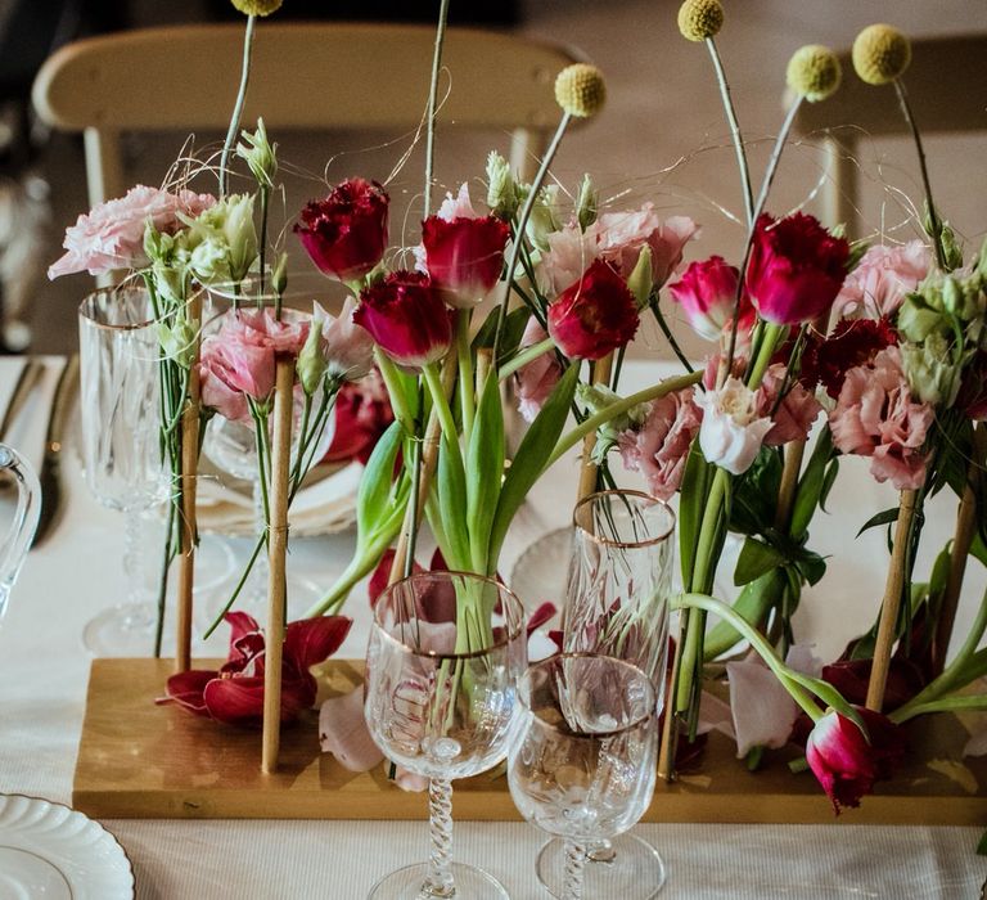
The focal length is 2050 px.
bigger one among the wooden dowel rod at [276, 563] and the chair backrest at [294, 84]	The chair backrest
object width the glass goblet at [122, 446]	1.7 inches
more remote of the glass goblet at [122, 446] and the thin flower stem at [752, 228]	The glass goblet
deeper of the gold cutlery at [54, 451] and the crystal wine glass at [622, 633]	The gold cutlery
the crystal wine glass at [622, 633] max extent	8.2 inches
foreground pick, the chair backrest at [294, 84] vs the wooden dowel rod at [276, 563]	The wooden dowel rod
